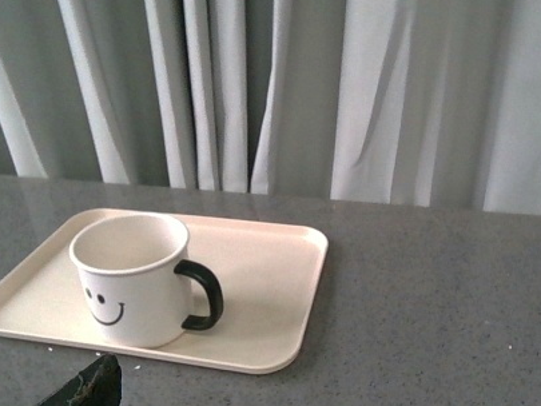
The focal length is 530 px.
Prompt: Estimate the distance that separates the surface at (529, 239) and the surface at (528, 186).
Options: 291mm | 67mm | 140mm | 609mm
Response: 67mm

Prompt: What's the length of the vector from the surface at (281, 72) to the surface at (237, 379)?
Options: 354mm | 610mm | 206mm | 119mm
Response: 354mm

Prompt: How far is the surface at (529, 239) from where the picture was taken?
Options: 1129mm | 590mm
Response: 590mm

